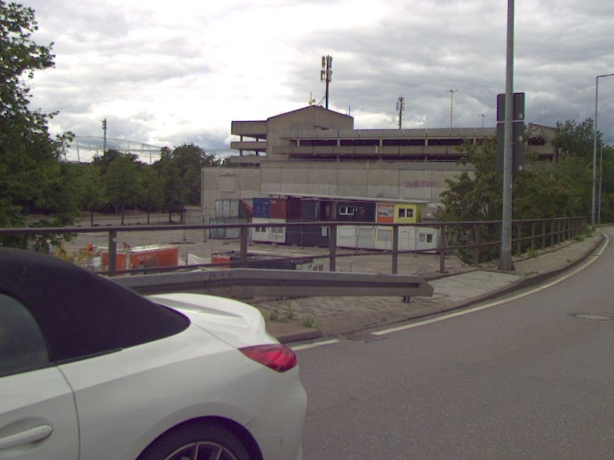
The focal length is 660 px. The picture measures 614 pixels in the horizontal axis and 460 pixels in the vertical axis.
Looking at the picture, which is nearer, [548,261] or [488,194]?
[548,261]

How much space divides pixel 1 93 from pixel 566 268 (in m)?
15.9

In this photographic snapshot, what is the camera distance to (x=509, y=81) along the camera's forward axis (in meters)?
14.7

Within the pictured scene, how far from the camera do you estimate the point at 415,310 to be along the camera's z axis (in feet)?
30.9

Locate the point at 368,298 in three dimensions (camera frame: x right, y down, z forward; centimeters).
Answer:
(90, 98, 1001)

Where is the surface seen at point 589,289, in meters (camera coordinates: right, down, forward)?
(5.34, 1.08, 13.12)

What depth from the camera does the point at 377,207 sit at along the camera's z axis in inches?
3170

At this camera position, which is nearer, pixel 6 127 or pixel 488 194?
pixel 6 127

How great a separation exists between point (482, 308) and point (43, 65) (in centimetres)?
1367

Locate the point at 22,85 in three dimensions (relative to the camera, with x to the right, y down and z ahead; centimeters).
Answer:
(-759, -370, 1675)

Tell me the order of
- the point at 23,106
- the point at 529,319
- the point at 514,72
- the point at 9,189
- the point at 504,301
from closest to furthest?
the point at 529,319, the point at 504,301, the point at 514,72, the point at 9,189, the point at 23,106

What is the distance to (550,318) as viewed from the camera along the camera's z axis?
926cm

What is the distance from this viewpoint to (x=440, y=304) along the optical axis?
10.2m

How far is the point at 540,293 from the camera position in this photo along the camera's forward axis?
40.2 ft

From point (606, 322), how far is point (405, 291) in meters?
2.64

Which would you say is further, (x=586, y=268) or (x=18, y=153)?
(x=586, y=268)

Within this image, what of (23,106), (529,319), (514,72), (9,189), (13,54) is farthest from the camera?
(23,106)

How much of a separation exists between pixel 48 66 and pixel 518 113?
12308 mm

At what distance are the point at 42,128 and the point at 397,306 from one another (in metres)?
12.8

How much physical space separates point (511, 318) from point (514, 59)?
734 centimetres

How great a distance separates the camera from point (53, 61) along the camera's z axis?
17.4 meters

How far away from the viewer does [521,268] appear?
14998mm

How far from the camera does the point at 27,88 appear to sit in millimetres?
16683
